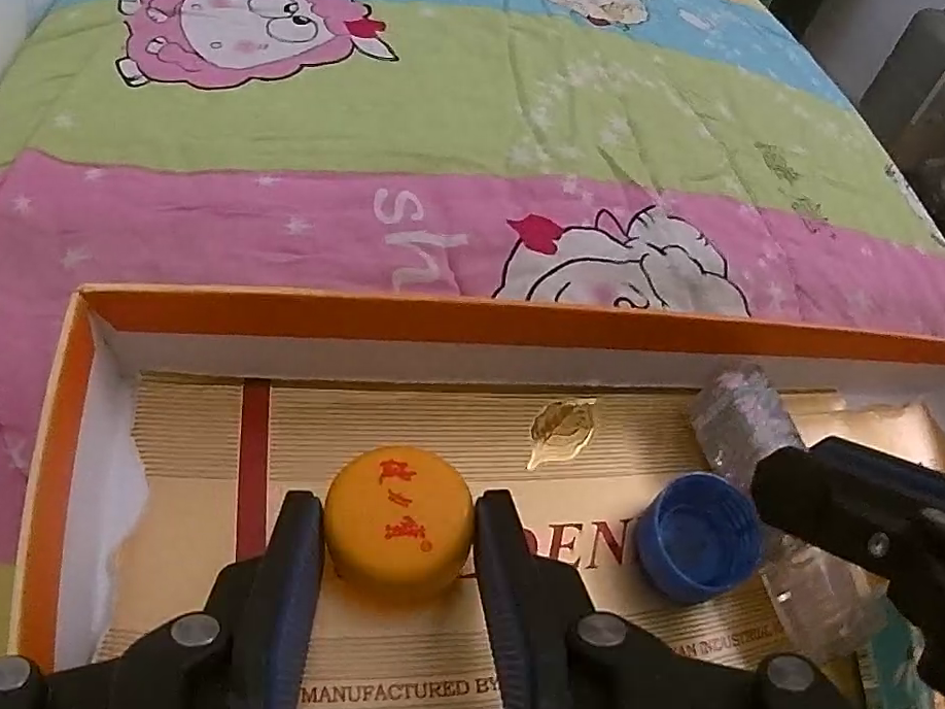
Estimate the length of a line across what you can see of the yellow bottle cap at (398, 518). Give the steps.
Actual size ≈ 3.1 cm
Edges: (398, 446), (398, 601)
Size in pixels = 601 - 446 = 155 px
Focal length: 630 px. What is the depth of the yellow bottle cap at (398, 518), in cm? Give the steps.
Depth = focal length * actual size / size in pixels = 630 * 3.1 / 155 = 12.6 cm
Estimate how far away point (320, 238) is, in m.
0.177
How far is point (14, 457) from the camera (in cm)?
12.7
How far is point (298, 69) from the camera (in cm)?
22.5
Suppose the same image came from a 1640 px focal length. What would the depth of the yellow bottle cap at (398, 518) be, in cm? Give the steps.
Depth = focal length * actual size / size in pixels = 1640 * 3.1 / 155 = 32.8 cm
